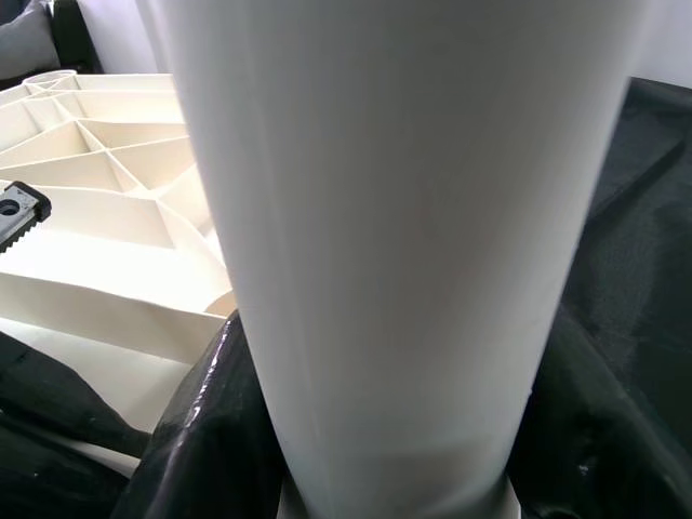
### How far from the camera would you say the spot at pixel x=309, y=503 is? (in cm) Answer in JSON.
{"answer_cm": 6.2}

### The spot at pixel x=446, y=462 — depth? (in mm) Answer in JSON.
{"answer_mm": 54}

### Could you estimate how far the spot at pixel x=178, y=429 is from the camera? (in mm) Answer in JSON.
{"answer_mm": 55}

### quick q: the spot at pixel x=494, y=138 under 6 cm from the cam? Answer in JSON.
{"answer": true}

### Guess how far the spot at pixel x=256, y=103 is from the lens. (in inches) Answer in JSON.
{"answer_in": 1.7}

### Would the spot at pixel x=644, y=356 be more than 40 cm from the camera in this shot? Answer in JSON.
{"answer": false}

